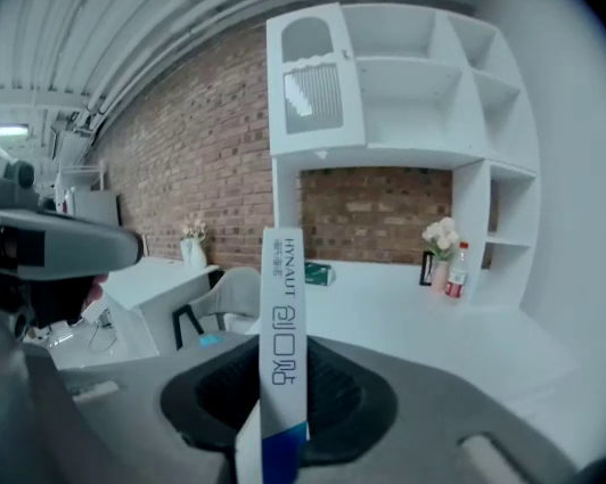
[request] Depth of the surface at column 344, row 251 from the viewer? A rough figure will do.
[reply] Close to 88 cm.
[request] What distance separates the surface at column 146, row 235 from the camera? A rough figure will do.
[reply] Looks like 129 cm.
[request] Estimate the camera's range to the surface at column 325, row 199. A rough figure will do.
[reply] Close to 85 cm.
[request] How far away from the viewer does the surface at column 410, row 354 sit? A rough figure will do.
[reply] Roughly 35 cm from the viewpoint.
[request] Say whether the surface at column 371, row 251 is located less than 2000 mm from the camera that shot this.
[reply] Yes
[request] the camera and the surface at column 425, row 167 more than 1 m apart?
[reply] No
